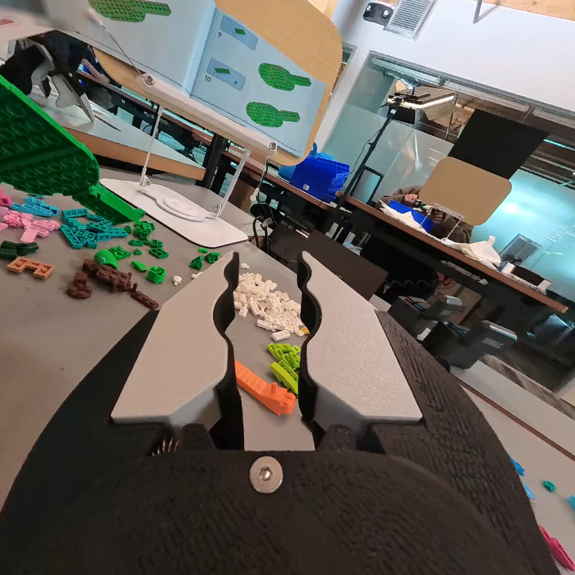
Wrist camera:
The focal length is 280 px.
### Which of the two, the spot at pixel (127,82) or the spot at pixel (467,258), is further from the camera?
The spot at pixel (467,258)

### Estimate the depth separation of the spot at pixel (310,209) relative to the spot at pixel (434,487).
Roughly 1.80 m

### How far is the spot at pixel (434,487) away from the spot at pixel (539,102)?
Roughly 4.16 m

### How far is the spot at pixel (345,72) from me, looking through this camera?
Roughly 3.53 m

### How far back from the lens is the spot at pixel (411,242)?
Roughly 1.65 m

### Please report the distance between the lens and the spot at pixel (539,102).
Roughly 2.89 m

